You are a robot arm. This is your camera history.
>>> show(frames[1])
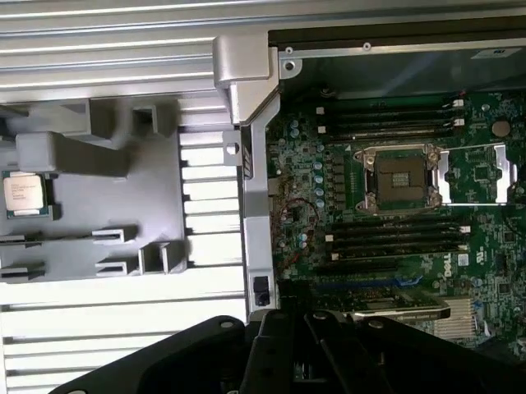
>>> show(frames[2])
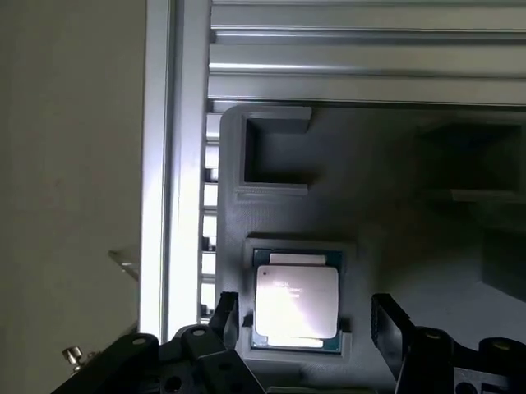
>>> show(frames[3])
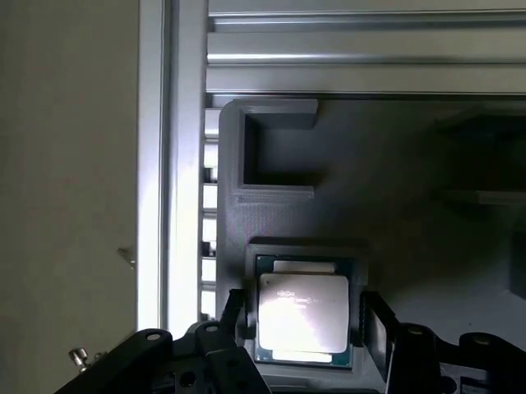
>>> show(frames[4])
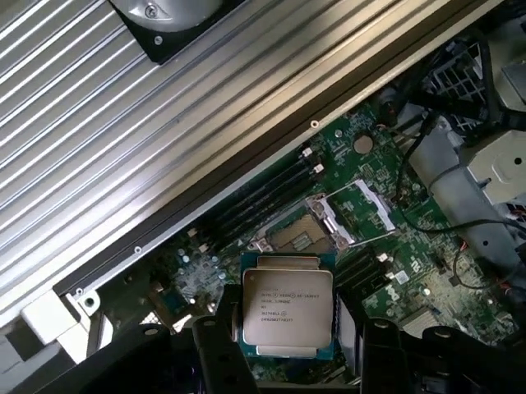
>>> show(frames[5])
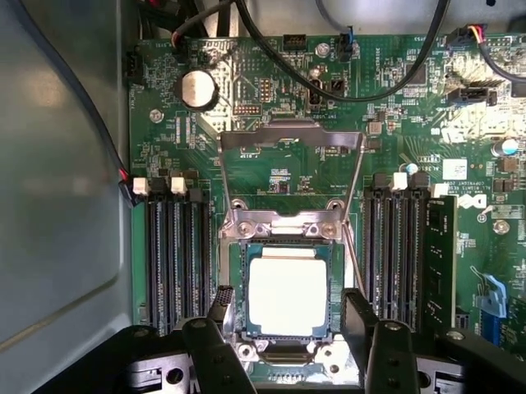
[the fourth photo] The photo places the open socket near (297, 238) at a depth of 35.1 cm.
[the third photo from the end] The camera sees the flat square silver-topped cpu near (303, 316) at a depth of 14.8 cm.
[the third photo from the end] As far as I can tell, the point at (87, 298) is 104.0 cm from the camera.
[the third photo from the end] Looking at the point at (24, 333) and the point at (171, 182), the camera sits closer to the point at (171, 182).
